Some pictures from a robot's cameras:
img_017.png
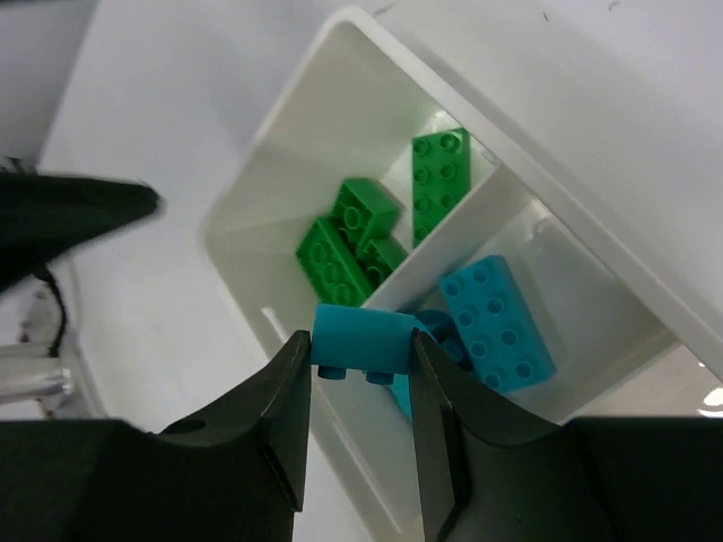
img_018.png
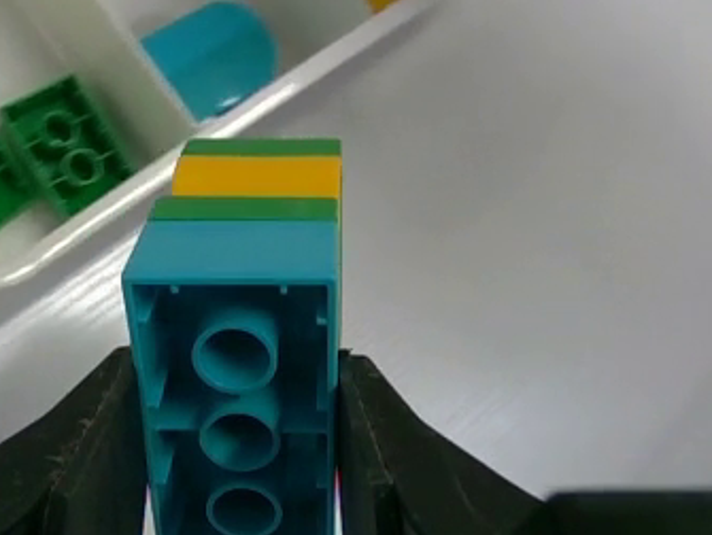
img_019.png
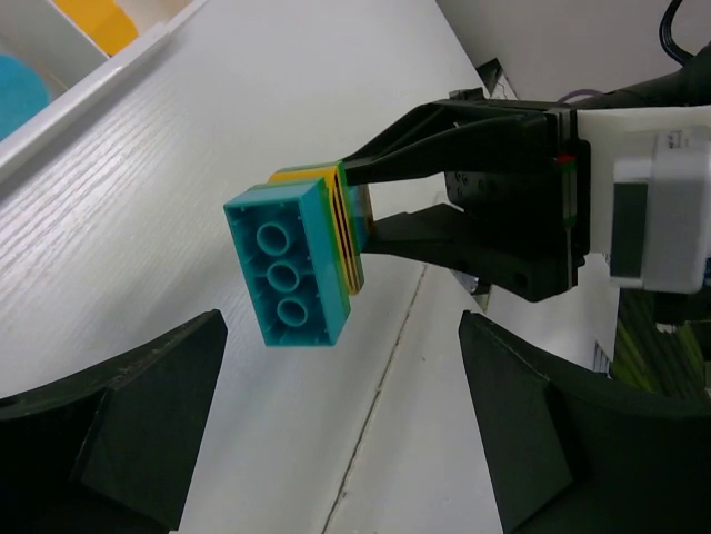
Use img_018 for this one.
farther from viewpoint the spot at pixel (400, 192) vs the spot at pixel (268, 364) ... spot at pixel (400, 192)
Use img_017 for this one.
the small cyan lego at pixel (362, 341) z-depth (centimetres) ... 14.0
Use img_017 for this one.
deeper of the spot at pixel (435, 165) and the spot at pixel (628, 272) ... spot at pixel (435, 165)
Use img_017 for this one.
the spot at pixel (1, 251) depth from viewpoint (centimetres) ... 12.2
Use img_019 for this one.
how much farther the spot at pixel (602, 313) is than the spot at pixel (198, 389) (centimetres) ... 80.0
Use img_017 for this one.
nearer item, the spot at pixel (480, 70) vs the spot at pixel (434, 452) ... spot at pixel (434, 452)
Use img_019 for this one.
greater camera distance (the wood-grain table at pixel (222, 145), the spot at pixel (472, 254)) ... wood-grain table at pixel (222, 145)
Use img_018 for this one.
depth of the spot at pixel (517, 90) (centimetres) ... 42.3
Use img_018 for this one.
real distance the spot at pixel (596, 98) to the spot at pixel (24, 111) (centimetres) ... 28.9
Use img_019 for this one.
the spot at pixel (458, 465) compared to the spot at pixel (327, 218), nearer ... spot at pixel (327, 218)
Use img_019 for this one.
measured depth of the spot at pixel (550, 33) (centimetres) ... 65.7
